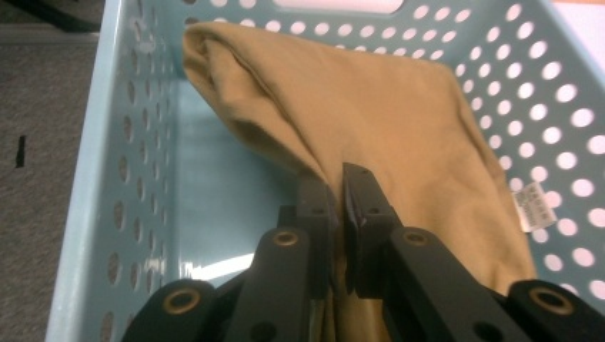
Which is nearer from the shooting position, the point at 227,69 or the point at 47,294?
the point at 227,69

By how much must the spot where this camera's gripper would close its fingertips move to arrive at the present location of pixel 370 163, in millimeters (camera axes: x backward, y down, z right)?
(-25, -11, 21)

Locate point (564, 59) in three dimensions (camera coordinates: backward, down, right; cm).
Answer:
(-15.6, -5.7, 13.3)

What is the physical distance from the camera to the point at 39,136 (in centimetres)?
87.6

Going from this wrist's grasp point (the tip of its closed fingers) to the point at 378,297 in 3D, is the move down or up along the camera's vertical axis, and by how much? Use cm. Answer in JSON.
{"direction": "down", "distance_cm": 2.6}

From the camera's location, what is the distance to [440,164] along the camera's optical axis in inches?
7.28

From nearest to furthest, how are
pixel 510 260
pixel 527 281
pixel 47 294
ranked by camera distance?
1. pixel 527 281
2. pixel 510 260
3. pixel 47 294

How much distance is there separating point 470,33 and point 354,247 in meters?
0.194

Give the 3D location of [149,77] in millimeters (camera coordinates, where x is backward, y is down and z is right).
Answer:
(-133, -40, -66)

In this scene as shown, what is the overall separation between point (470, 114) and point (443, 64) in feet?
0.143

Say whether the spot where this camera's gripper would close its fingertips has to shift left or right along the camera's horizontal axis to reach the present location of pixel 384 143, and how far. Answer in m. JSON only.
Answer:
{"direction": "right", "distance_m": 0.038}

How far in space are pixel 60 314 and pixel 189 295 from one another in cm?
3.3

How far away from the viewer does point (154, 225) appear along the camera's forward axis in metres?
0.127

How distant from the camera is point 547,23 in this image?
0.535 feet

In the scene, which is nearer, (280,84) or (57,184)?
(280,84)

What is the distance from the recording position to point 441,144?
192 millimetres

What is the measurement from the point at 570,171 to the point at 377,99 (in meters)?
0.106

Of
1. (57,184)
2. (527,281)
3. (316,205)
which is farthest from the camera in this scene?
(57,184)

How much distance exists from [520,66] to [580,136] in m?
0.053

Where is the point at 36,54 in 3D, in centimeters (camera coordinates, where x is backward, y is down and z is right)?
(-98.2, -37.2, -85.1)

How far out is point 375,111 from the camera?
189 millimetres

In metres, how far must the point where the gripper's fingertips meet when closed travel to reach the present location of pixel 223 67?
0.063

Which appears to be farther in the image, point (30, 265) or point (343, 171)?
point (30, 265)

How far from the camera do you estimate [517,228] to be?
0.544 feet

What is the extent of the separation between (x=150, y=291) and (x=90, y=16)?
1.253 meters

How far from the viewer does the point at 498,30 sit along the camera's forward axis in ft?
0.622

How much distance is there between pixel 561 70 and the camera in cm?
15.7
